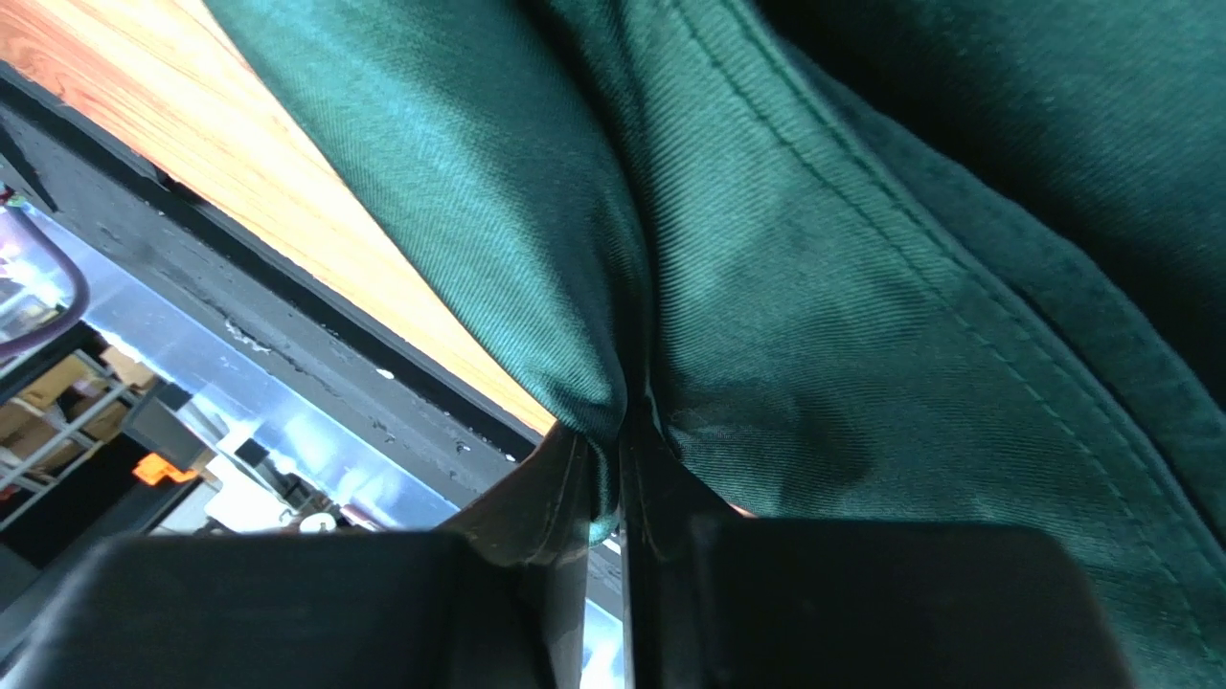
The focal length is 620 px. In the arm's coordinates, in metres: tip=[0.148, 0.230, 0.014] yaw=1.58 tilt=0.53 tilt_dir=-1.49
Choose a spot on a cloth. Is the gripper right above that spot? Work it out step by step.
Cloth: pixel (695, 228)
Spot straight below the gripper: (603, 413)
Offset right in the picture ≈ 0.018 m
Offset up in the picture ≈ 0.068 m
Picture right, in the arm's axes = (cos(yaw), sin(yaw)) = (cos(1.58), sin(1.58)) = (-0.009, 1.000)
Picture up, in the arm's axes = (-sin(yaw), cos(yaw)) = (-1.000, -0.009)
Move = offset right * picture right + offset up * picture up = 0.018 * (-0.009, 1.000) + 0.068 * (-1.000, -0.009) = (-0.068, 0.017) m
Goal = tip + move = (0.148, 0.230) + (-0.068, 0.017) = (0.080, 0.247) m
Length of the move = sqrt((-0.068)^2 + 0.017^2) = 0.070 m
Lined up (within 0.02 m)? 0.070 >= 0.02, so no
